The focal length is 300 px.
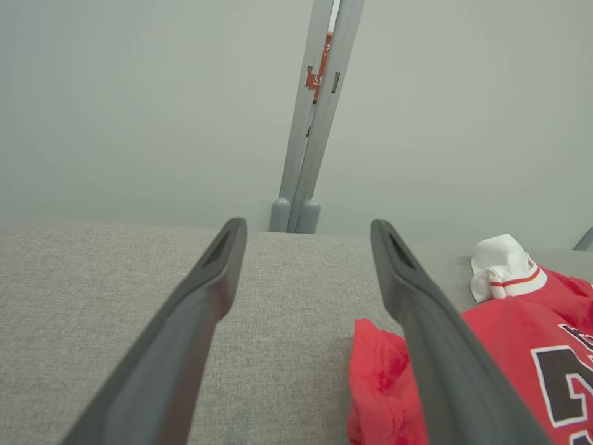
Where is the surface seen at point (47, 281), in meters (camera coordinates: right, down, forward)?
(-0.184, 0.044, 0.219)

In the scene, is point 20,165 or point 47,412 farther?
point 20,165

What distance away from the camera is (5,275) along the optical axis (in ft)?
0.709

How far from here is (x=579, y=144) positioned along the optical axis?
70.6 cm

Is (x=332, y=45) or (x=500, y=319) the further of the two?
(x=332, y=45)

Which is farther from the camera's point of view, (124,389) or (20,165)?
(20,165)

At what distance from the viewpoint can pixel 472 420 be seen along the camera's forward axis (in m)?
0.051

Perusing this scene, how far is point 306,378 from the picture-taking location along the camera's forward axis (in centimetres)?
19.1

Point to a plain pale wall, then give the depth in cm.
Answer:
(88,93), 45.9 cm

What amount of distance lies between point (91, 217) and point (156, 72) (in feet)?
1.021

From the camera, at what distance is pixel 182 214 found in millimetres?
618

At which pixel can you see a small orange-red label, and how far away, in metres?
(315, 76), 0.508 metres

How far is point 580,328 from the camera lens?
251 millimetres

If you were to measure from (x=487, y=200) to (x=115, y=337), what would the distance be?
0.836m

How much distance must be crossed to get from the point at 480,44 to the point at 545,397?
1.920 ft

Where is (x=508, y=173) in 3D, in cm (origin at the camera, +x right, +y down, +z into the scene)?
(51.8, -11.8, 72.0)

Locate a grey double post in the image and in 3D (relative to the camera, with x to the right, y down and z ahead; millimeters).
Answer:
(310, 124), at (26, -183, 558)

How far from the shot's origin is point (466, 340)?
64 mm

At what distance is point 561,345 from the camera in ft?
0.596

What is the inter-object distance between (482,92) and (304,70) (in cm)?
36.6
